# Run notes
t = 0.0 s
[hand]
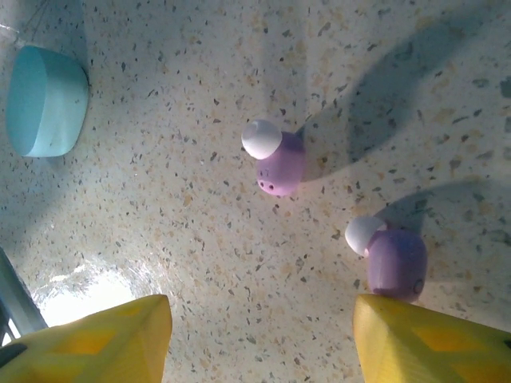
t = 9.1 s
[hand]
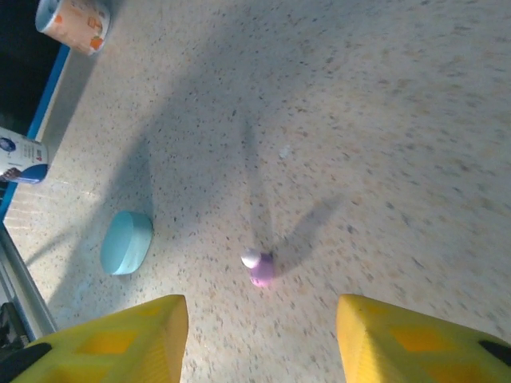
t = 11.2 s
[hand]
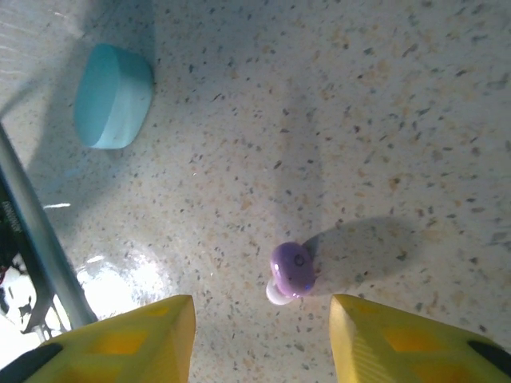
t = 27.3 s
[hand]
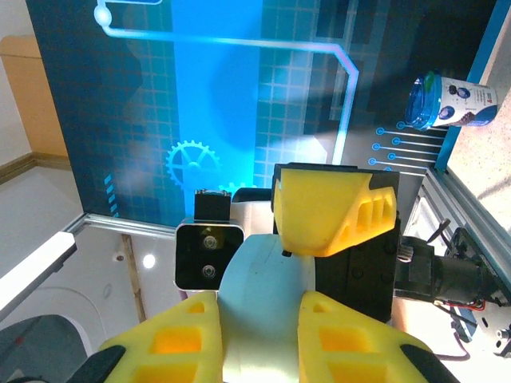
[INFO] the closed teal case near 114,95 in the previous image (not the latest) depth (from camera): 16.1 centimetres.
